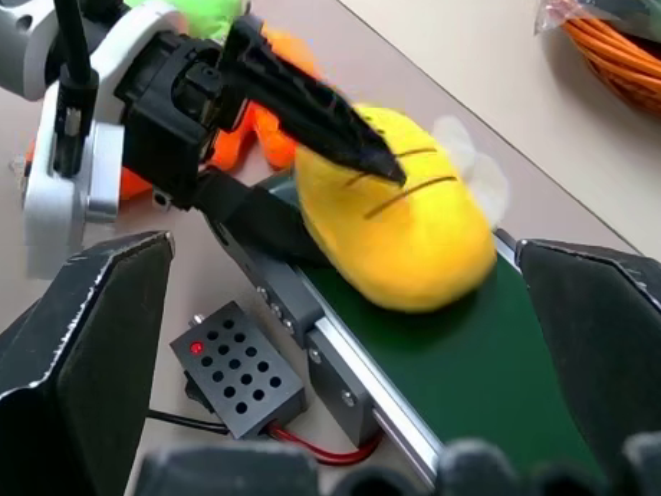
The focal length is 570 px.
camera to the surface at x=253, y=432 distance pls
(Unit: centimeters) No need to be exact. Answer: I'd estimate 26cm.
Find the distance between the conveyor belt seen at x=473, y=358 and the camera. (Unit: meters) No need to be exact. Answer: Close to 0.24m.
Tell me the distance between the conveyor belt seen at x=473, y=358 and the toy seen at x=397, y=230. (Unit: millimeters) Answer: About 61mm, straight-line.
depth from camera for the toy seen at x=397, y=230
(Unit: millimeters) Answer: It's 239mm away.
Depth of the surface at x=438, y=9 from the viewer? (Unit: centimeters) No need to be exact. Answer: That's 47cm.
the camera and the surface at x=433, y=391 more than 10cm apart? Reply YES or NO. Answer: YES
